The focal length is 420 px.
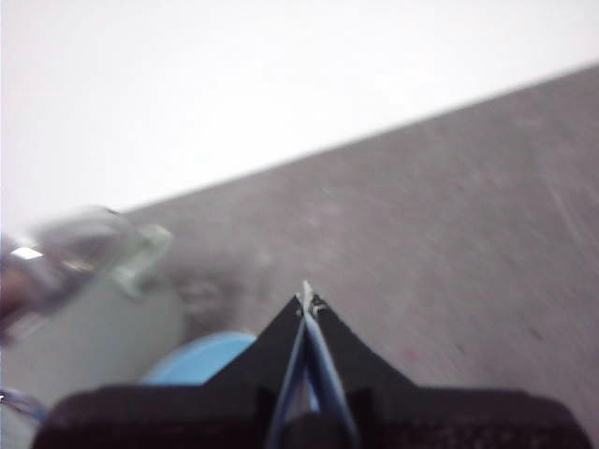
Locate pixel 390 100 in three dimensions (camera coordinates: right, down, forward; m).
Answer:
(0.146, -0.214, 0.737)

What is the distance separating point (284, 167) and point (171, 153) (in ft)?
0.732

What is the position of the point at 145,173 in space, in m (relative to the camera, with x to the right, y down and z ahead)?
(-0.322, -0.099, 0.843)

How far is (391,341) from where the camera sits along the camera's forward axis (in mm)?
339

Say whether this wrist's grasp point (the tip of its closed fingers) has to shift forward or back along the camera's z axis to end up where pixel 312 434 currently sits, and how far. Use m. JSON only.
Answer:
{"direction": "back", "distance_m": 0.063}

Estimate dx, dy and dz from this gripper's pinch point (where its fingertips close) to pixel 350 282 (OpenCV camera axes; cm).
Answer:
(4.4, 3.4, 29.1)

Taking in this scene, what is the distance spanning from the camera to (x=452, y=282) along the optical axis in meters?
0.374

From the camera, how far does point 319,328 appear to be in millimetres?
103

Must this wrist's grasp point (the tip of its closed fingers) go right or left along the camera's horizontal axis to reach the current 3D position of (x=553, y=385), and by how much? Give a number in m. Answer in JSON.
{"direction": "right", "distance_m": 0.154}

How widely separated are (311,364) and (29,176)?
0.951 metres

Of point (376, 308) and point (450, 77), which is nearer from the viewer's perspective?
point (376, 308)

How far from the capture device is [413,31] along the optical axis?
0.679m

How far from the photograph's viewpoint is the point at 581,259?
13.62 inches

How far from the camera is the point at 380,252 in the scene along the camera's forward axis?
0.452 meters

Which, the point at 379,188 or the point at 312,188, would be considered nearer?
the point at 379,188

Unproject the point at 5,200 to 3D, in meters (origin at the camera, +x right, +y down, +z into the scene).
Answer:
(-0.638, -0.047, 0.894)

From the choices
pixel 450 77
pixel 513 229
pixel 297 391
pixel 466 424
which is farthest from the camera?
pixel 450 77

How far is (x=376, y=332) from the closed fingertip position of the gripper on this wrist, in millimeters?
236

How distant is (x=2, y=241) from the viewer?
430 millimetres

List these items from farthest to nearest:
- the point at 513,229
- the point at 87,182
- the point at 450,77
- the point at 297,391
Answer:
the point at 87,182 > the point at 450,77 > the point at 513,229 > the point at 297,391

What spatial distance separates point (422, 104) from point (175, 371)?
605 mm

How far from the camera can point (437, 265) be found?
0.401 m

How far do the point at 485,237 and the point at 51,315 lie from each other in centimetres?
37.2

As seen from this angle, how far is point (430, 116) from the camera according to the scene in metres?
0.746

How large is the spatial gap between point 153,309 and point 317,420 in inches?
12.43

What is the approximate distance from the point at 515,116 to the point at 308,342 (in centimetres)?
64.6

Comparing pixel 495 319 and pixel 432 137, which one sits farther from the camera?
pixel 432 137
